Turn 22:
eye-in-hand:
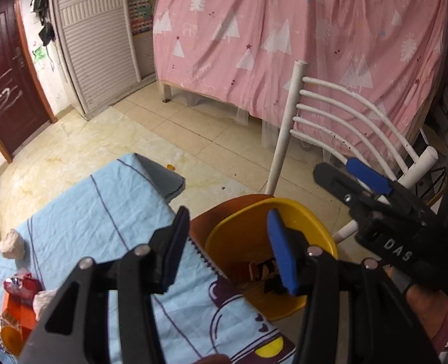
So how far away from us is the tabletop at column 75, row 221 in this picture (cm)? That's 23.1 cm.
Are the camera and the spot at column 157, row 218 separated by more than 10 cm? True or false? true
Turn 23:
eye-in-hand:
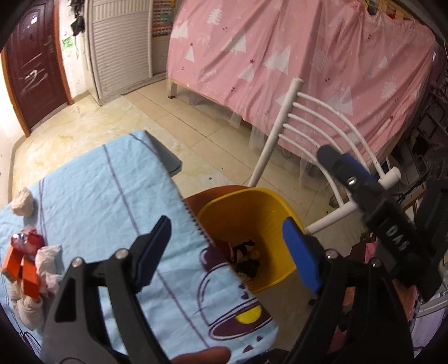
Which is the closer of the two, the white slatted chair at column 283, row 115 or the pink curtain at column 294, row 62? The white slatted chair is nearer.
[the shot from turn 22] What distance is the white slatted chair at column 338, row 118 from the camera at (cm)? Estimated at 36.9 cm.
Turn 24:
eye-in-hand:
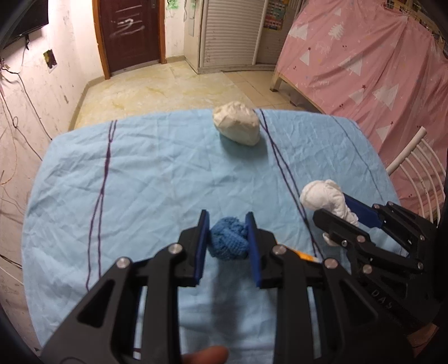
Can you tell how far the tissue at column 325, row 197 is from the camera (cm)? Around 12.7 cm.
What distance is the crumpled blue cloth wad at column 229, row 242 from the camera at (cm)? 10.5 cm from the camera.
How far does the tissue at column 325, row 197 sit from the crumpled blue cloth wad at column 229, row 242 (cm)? About 8.7 cm.
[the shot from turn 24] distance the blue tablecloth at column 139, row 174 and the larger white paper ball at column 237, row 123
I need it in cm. It comes to 11.2 cm.
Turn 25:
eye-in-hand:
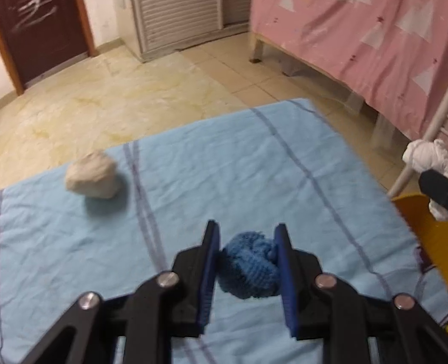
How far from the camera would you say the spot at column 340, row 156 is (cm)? About 28.0 cm.
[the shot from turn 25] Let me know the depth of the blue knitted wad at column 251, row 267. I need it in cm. 10.4 cm, roughly.
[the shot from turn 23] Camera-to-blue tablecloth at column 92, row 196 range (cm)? That's 20.1 cm.
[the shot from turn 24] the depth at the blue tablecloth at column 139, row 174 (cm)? Roughly 16.2 cm from the viewpoint.
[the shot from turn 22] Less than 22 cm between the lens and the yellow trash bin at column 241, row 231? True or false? false
